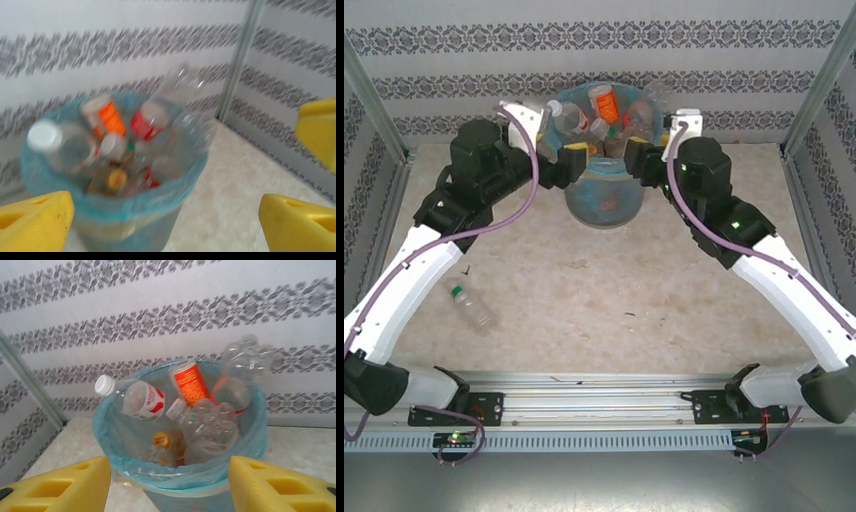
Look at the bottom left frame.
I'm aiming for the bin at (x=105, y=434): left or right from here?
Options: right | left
left
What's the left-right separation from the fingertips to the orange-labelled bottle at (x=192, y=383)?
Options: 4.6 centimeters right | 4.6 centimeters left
4.6 centimeters right
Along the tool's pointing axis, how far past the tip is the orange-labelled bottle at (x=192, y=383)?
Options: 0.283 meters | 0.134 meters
0.283 meters
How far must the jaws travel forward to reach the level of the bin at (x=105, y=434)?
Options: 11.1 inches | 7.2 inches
7.2 inches
